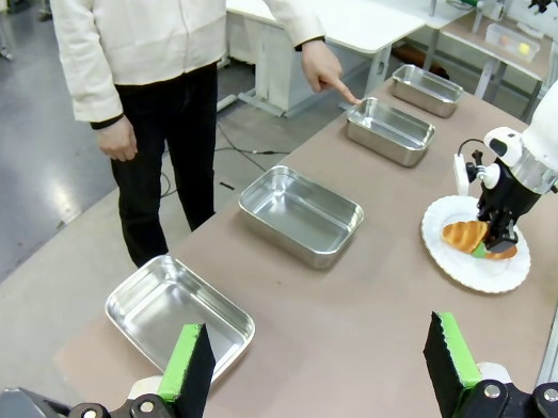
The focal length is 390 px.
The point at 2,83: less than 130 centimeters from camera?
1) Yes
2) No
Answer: 2
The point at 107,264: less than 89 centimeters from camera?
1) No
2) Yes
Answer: 1
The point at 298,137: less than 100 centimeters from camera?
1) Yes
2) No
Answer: 2
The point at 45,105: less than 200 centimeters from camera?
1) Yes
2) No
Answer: 2
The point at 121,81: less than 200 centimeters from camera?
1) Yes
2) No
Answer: 1
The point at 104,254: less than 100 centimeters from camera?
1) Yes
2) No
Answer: 2
